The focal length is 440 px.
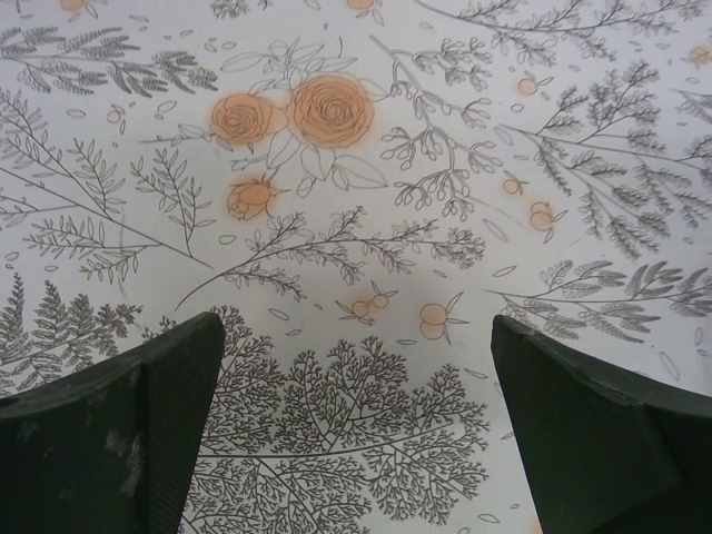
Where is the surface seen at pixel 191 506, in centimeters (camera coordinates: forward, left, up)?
(15.9, 5.9, -8.8)

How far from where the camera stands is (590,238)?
0.637 feet

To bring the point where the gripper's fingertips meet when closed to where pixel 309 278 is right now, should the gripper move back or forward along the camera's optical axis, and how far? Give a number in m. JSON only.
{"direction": "forward", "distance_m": 0.033}

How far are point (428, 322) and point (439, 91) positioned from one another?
11.1cm

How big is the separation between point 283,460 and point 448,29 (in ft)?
0.701

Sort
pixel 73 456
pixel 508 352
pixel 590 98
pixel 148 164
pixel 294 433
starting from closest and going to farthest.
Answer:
pixel 73 456 → pixel 508 352 → pixel 294 433 → pixel 148 164 → pixel 590 98

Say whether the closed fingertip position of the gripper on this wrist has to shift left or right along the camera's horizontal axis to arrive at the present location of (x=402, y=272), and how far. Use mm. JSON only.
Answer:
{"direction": "right", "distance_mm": 20}

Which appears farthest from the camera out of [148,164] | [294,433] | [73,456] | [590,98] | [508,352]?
[590,98]

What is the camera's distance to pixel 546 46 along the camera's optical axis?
218mm

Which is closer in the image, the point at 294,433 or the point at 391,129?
the point at 294,433

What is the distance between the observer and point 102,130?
194 millimetres

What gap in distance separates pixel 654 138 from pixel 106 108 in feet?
0.850

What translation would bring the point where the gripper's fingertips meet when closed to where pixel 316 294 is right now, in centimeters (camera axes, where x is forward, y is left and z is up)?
(3.2, 1.6, 0.8)

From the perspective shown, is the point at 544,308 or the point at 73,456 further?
the point at 544,308

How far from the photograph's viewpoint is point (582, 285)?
189 mm

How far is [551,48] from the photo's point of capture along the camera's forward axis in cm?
21.8

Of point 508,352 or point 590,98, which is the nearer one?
point 508,352

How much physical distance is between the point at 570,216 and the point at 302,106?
133mm

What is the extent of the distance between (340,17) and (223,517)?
22.8cm

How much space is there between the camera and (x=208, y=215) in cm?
18.7

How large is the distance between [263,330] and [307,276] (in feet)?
0.094

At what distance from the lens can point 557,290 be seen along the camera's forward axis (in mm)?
187

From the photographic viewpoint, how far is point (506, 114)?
207 millimetres

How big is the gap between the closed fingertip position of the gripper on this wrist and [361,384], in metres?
0.037

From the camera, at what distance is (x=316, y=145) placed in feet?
0.649

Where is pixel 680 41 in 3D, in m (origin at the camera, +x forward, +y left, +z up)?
(0.224, -0.170, 0.117)

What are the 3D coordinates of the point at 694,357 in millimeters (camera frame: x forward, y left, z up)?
(184, -146, -38)
